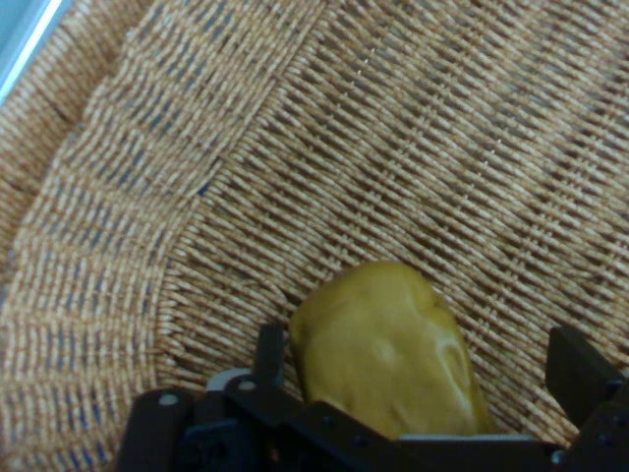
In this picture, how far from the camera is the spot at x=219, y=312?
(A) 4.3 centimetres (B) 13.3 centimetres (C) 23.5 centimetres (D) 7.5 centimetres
(C) 23.5 centimetres
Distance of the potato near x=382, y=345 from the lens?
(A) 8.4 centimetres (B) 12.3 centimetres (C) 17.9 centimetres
(C) 17.9 centimetres
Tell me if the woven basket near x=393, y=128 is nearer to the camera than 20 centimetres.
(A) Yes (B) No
(B) No
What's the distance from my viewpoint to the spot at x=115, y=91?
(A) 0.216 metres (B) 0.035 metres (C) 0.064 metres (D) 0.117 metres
(A) 0.216 metres
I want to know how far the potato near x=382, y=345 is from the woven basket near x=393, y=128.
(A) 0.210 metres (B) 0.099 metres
(B) 0.099 metres
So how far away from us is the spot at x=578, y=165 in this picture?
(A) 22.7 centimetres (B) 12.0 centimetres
(A) 22.7 centimetres
